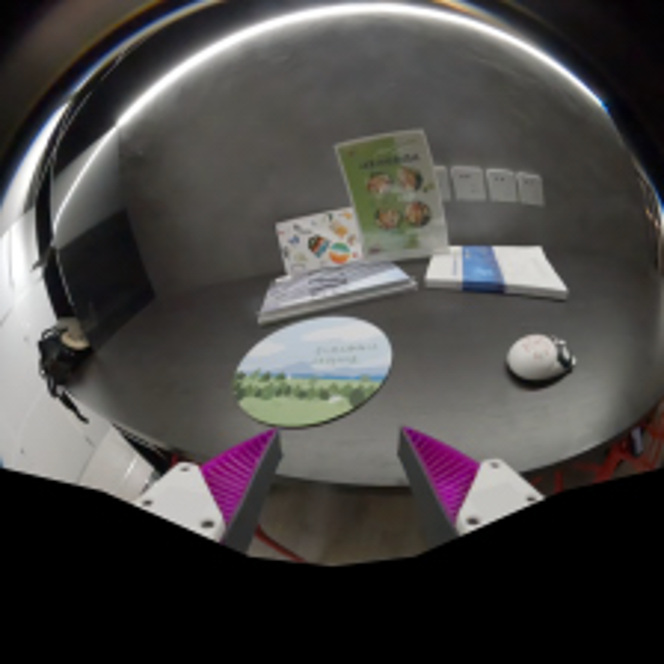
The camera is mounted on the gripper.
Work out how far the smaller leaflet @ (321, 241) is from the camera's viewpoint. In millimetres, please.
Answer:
Roughly 656 millimetres from the viewpoint.
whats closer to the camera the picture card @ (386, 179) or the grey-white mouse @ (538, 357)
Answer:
That would be the grey-white mouse.
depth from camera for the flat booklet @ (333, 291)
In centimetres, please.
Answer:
I'd estimate 50.7 centimetres.
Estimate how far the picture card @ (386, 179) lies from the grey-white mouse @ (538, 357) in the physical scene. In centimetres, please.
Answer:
They're about 48.7 centimetres apart.
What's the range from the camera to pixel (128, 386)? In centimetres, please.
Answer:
Roughly 39.1 centimetres from the viewpoint.
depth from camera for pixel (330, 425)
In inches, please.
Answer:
9.8 inches or so.
